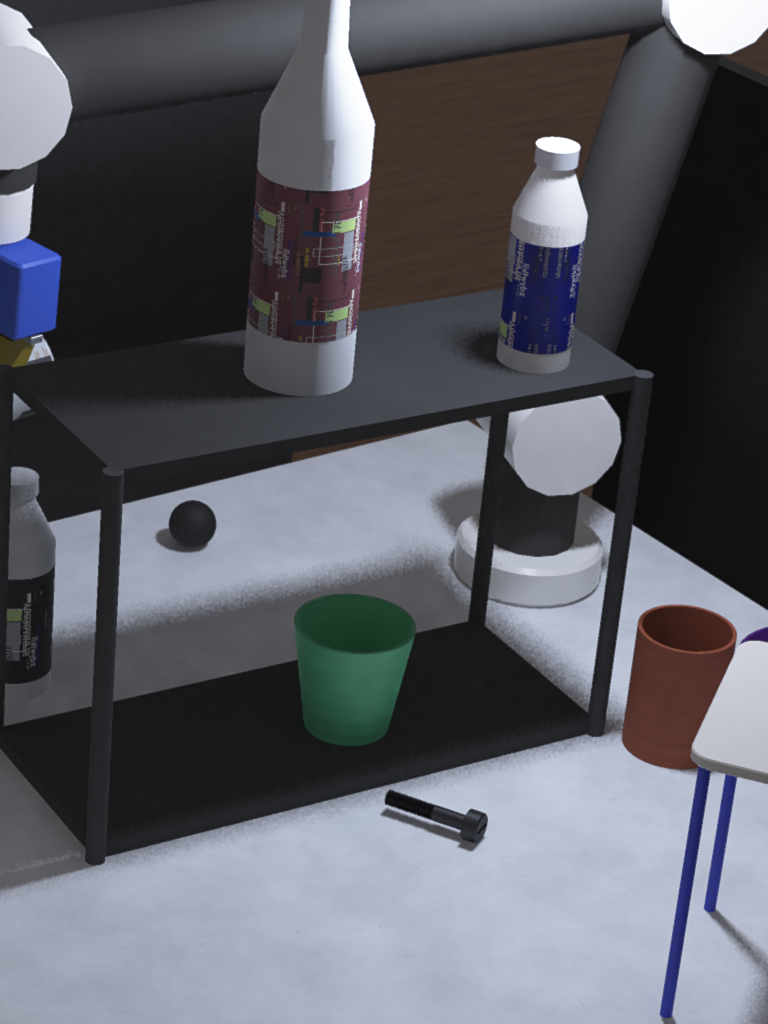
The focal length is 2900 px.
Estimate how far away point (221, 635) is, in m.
2.294
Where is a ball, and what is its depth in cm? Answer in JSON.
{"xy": [192, 524], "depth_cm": 239.5}
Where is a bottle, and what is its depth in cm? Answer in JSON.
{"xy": [29, 591], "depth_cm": 214.0}
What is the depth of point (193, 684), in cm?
220.1
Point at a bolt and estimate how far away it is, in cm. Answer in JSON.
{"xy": [442, 815], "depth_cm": 206.2}
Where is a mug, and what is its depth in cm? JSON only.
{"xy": [674, 681], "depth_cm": 213.9}
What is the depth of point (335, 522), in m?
2.483
